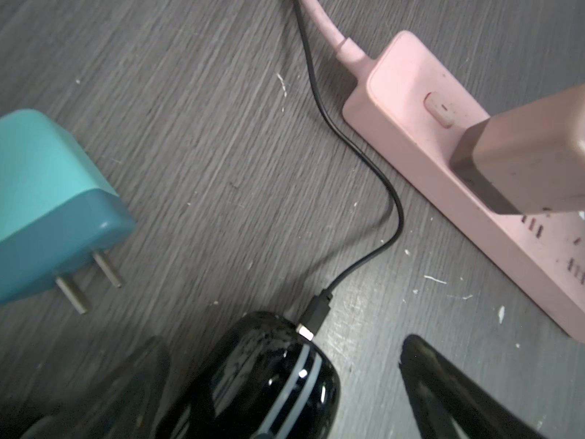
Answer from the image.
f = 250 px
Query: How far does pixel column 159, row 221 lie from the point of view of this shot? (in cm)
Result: 10.4
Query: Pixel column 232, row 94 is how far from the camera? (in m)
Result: 0.118
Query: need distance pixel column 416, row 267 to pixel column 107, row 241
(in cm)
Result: 15.2
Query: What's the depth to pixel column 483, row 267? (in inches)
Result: 6.4
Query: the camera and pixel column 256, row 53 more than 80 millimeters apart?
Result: yes
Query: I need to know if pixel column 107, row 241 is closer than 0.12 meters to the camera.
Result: yes
